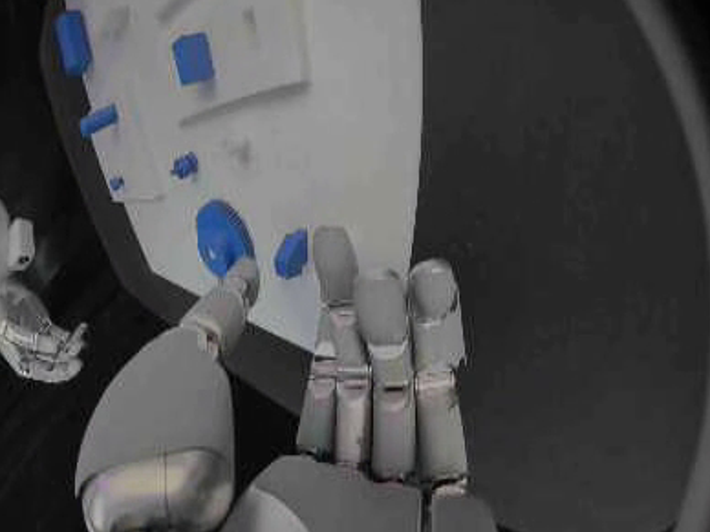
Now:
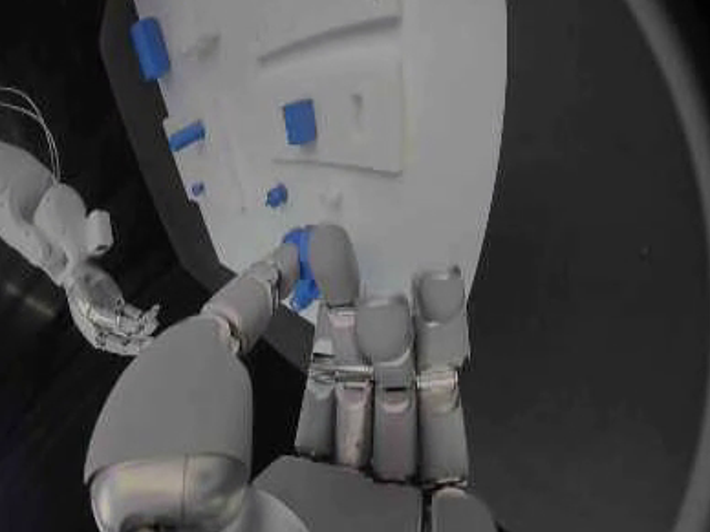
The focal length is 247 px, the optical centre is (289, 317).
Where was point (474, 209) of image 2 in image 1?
[400, 103]
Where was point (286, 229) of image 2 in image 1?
[200, 205]
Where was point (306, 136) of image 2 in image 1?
[201, 74]
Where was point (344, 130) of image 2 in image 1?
[240, 55]
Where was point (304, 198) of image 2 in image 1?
[213, 158]
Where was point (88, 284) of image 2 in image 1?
[11, 302]
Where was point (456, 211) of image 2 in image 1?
[378, 112]
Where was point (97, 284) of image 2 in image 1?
[21, 302]
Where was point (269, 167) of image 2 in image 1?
[177, 133]
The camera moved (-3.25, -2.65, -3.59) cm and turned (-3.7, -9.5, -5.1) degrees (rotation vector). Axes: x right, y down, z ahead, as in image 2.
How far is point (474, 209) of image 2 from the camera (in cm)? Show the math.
Same point in image 1: (400, 103)
Lens distortion: too large to triangulate
Estimated depth: about 10.6 cm
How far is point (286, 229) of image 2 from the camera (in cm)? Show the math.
Same point in image 1: (200, 205)
Lens distortion: too large to triangulate
Estimated depth: about 23.9 cm
